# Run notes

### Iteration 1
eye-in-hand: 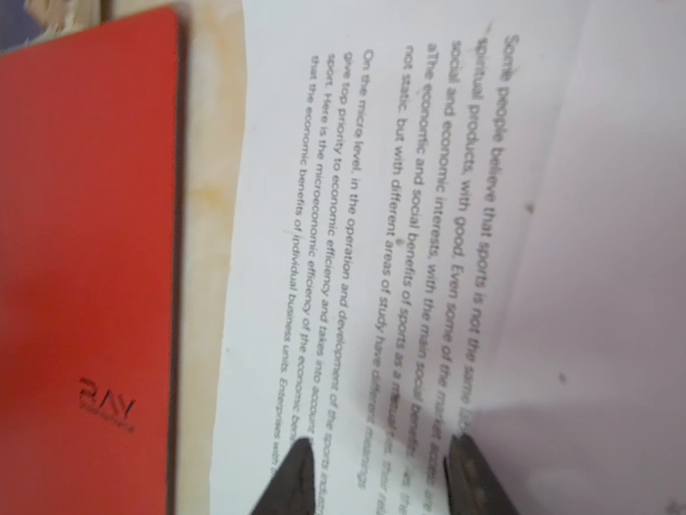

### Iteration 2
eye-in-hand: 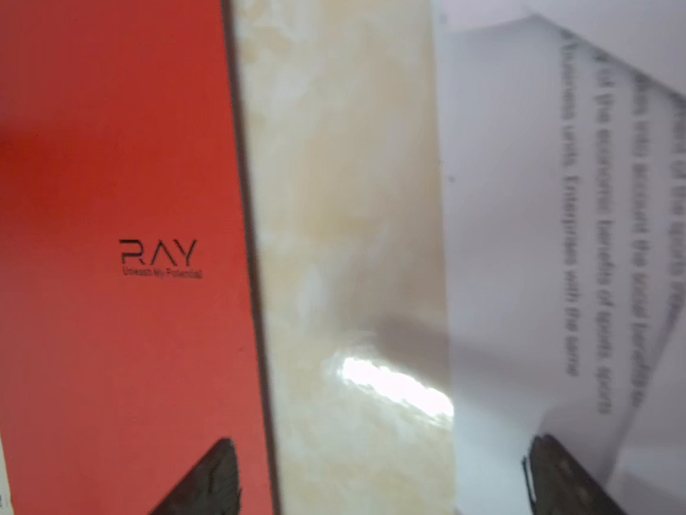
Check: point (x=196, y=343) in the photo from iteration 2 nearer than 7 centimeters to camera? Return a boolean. false
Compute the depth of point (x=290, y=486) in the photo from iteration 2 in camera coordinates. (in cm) 14.6 centimeters
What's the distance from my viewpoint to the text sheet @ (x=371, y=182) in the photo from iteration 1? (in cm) 10.1 centimeters
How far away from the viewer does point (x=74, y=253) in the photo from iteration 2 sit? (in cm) 18.0 centimeters
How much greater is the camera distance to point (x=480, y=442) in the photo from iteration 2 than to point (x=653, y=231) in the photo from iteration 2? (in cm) 2.9 centimeters
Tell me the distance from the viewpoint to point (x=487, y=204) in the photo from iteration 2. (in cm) 9.0 centimeters
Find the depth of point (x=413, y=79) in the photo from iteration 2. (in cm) 9.4 centimeters
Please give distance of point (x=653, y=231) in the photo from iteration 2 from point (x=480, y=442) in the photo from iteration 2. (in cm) 6.3 centimeters
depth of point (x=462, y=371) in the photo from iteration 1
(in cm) 8.8 centimeters
